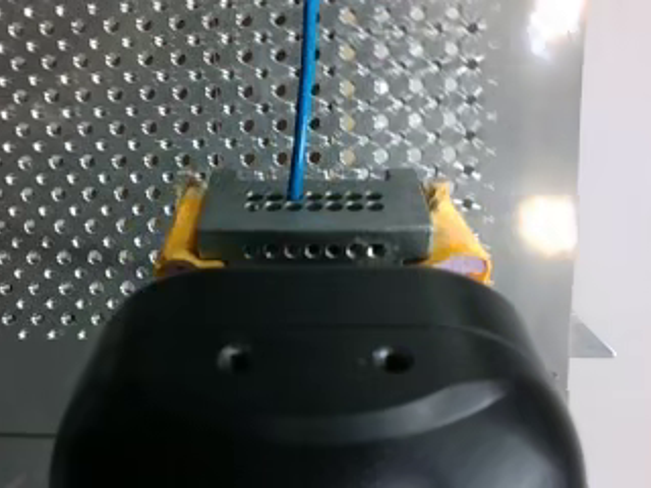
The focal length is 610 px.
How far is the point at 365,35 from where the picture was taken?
1.169 feet

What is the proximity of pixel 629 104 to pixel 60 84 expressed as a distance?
0.338 m

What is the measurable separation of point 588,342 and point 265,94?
0.824ft

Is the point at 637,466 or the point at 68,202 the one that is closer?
the point at 68,202

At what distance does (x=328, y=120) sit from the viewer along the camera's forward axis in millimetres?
363

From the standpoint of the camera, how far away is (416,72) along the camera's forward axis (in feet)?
1.174

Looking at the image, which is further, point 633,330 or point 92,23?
point 633,330

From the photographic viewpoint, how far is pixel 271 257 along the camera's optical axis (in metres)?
0.114

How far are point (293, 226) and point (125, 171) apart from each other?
0.288 metres

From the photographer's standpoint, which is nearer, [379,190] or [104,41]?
[379,190]

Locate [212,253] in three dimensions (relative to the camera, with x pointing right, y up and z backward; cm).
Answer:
(-2.1, -0.2, -11.3)

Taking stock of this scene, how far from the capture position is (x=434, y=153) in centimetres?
36.3

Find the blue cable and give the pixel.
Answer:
(304, 92)

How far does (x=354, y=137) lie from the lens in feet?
1.195

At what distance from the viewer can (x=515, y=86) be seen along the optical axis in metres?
0.357

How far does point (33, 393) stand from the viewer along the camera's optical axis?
393mm

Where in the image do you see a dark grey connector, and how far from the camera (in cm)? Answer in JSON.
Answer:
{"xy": [312, 208], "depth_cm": 11.9}

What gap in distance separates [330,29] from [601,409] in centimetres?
29.2

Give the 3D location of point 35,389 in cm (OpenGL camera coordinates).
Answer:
(-19.1, -9.6, -39.3)
